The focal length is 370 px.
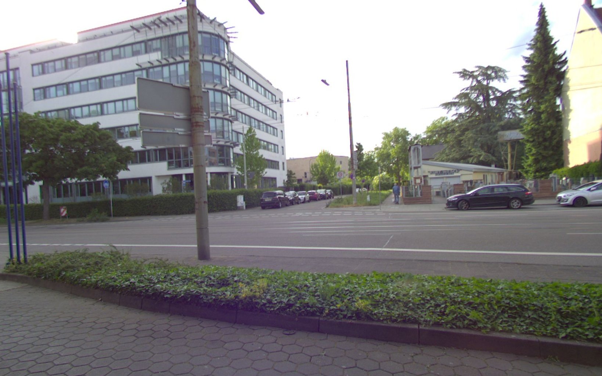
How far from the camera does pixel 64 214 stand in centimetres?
3081

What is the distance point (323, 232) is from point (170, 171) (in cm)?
3082

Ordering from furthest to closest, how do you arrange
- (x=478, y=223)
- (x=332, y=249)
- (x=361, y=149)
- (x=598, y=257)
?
(x=361, y=149)
(x=478, y=223)
(x=332, y=249)
(x=598, y=257)

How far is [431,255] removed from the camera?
9.28 metres

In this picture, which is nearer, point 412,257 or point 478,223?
point 412,257

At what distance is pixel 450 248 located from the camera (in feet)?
33.2

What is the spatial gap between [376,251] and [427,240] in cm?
229

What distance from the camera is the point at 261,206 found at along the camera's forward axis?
33.6 meters

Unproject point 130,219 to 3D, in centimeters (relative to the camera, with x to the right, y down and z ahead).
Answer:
(-1503, 270, 3111)

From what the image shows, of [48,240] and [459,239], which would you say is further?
[48,240]

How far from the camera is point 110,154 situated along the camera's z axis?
31126mm

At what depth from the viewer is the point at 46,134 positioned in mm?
28360

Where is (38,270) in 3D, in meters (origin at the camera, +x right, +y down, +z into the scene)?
(-5.05, 1.54, 6.68)

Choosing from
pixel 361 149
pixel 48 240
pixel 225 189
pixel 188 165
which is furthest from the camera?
pixel 188 165

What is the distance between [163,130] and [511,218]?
14.8 meters

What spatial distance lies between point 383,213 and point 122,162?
910 inches

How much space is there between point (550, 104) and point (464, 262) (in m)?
39.4

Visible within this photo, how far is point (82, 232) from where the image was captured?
21124 millimetres

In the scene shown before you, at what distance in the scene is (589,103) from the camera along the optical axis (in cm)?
3327

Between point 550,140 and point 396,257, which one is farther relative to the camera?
point 550,140

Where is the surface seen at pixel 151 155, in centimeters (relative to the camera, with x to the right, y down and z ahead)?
(-1744, -372, 4164)

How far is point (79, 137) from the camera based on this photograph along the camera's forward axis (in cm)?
2860

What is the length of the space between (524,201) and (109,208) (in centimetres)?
3326
